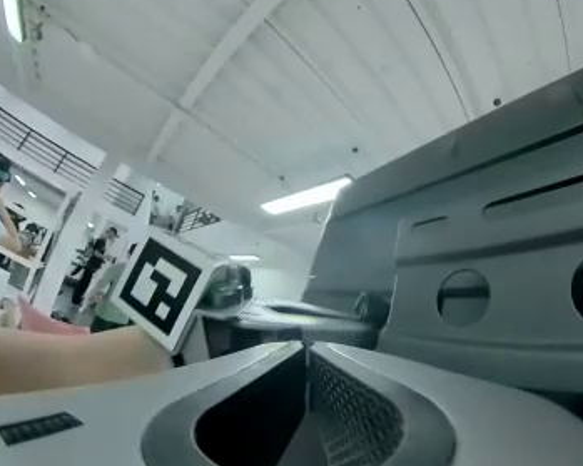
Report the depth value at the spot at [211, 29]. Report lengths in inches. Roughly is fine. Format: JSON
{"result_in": 51}
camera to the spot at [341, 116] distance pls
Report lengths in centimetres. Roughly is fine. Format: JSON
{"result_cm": 177}
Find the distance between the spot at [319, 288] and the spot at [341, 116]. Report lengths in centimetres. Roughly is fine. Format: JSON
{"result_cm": 172}
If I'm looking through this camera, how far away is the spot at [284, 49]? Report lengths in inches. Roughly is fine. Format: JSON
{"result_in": 54}
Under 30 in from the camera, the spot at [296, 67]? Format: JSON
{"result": false}
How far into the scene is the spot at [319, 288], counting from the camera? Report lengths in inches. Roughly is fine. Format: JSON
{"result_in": 15}
